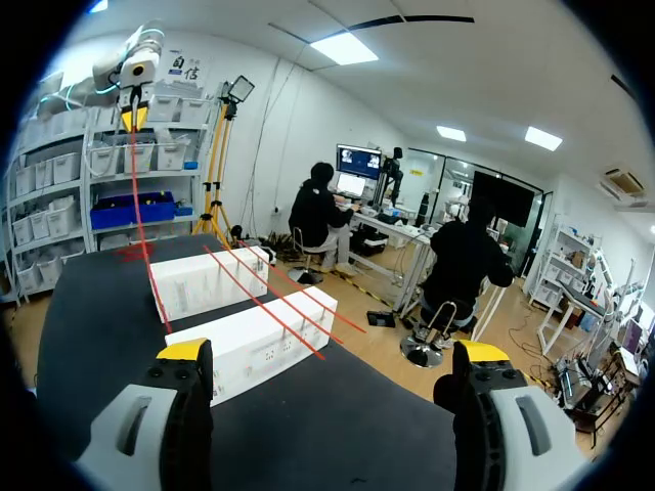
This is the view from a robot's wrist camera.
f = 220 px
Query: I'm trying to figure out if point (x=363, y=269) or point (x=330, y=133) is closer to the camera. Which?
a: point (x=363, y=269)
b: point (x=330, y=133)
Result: a
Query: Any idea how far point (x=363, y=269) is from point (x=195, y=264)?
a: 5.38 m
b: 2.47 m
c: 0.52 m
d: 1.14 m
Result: b
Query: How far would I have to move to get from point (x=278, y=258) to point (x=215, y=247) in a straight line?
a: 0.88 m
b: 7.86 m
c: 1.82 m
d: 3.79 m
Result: c
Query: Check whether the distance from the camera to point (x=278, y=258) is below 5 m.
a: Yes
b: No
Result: a
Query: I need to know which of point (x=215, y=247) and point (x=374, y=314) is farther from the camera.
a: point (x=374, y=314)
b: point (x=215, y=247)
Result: a
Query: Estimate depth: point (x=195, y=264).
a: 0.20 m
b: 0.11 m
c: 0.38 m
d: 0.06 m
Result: c
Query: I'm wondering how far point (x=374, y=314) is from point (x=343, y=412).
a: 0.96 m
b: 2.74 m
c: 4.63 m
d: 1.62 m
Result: d
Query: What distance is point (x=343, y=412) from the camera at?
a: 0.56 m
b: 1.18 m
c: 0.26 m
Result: c
